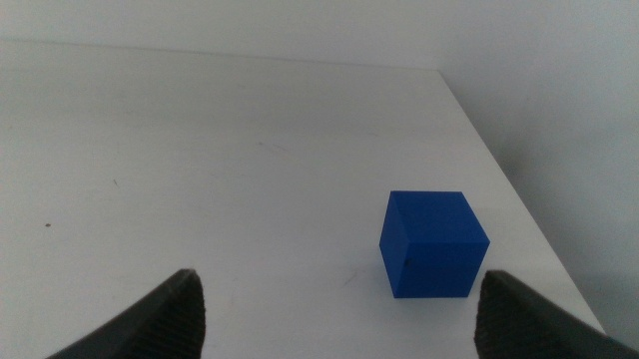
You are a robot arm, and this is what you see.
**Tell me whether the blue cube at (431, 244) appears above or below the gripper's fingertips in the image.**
above

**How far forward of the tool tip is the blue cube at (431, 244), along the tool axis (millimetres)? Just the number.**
140

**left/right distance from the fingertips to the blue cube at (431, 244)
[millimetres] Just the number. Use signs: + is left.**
-60

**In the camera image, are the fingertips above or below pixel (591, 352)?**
above

